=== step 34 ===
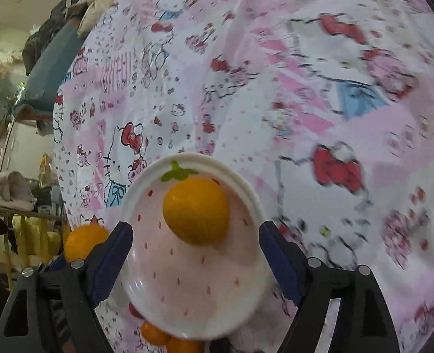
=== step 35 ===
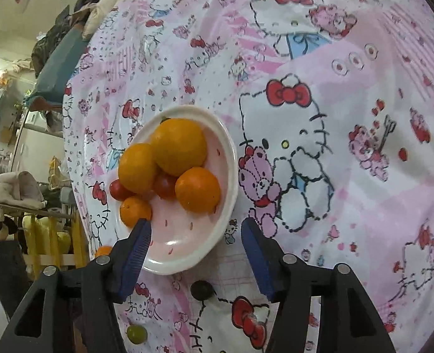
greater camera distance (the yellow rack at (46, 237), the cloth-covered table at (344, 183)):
the yellow rack
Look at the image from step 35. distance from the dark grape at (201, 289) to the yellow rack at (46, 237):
1853 mm
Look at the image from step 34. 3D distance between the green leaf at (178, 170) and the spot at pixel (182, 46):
192 mm
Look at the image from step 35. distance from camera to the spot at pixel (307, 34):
149 mm
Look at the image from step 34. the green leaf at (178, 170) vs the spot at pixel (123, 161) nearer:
the green leaf at (178, 170)
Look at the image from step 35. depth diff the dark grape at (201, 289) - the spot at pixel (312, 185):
27 mm
